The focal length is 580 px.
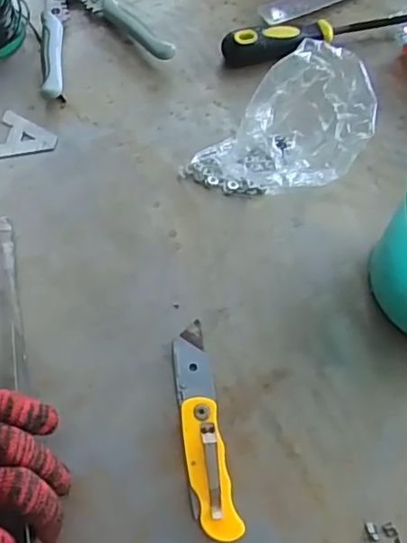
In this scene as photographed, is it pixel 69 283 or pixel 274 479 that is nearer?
pixel 274 479

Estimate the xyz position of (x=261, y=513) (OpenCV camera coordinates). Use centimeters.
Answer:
(3.8, 16.0, 39.9)

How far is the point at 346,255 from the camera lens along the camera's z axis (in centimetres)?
48.5

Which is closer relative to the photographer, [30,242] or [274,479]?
[274,479]

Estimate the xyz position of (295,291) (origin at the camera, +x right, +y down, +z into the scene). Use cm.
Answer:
(7.2, 1.6, 46.7)

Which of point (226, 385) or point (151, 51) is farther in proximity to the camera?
point (151, 51)

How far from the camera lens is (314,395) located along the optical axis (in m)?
0.437

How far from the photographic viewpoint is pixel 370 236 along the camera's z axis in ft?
1.622

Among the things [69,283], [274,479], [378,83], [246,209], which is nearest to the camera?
[274,479]

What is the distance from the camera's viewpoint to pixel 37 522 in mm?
344

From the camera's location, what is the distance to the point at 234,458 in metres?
0.410

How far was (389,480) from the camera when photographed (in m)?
0.417

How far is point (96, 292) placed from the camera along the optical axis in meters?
0.449

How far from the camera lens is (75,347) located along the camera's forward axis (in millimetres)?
430

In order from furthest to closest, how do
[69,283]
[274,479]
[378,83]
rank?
[378,83]
[69,283]
[274,479]

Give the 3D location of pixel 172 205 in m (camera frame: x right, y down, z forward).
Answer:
(-0.026, -0.056, 0.486)

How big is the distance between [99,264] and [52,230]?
0.049 metres

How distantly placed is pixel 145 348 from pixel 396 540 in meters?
0.210

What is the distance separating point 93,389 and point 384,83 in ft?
1.297

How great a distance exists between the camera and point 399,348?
45.8cm

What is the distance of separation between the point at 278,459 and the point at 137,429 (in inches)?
3.94

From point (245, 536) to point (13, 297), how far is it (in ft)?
0.772

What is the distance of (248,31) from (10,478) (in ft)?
1.393
